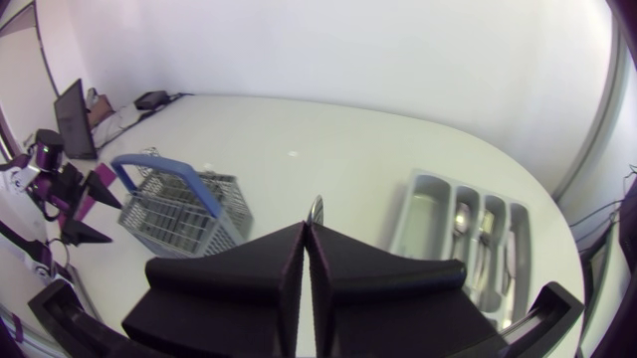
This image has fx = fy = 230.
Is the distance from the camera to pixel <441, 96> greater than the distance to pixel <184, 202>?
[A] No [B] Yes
[B] Yes
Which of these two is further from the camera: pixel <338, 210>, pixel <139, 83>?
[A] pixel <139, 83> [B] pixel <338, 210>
[A] pixel <139, 83>
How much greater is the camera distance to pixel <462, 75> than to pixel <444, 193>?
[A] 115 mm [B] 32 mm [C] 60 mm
[A] 115 mm
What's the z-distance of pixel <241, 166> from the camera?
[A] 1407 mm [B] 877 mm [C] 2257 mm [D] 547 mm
[D] 547 mm
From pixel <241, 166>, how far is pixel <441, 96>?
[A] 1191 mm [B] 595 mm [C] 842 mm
[B] 595 mm
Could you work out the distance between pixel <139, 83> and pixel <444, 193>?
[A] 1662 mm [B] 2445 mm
[A] 1662 mm
